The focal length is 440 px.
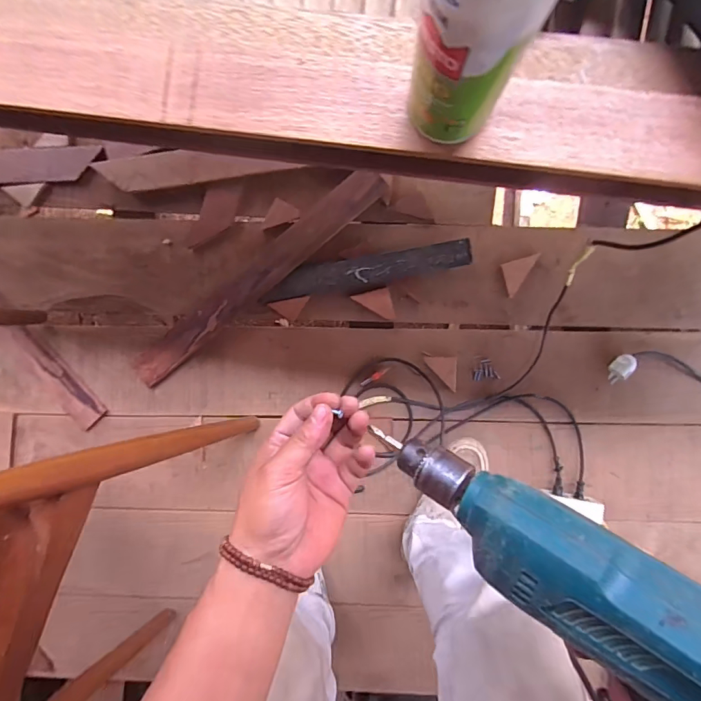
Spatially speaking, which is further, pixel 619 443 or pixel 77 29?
pixel 619 443

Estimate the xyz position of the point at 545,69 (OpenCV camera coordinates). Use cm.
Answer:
(15.6, -22.5, 35.7)

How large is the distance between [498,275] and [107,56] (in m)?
0.699

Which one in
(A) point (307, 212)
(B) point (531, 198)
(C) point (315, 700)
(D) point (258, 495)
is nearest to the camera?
(D) point (258, 495)

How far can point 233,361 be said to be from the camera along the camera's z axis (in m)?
0.905

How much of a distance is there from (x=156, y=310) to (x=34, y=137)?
1.310 feet

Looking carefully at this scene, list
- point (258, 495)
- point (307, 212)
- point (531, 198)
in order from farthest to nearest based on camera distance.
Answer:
point (531, 198)
point (307, 212)
point (258, 495)

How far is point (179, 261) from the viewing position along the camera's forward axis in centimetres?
88.8

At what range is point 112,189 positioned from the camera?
0.855 meters

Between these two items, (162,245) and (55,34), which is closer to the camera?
(55,34)

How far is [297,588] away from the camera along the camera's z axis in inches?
11.86

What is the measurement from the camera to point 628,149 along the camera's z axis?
35.0cm

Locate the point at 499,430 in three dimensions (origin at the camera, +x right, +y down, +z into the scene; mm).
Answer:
(296, 160, 888)

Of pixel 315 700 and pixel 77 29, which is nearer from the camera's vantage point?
pixel 77 29

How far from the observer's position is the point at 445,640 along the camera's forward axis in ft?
1.794

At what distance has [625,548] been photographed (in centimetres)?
23.1

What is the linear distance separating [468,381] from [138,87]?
0.712 m

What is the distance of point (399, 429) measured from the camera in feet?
2.960

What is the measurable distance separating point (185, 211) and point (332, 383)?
449 millimetres

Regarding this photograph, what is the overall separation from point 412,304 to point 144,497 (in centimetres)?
69.8

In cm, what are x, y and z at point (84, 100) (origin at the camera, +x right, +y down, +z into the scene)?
(-22.0, -20.6, 36.7)

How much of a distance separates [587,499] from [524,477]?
12.6cm

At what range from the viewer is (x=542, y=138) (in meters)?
0.352
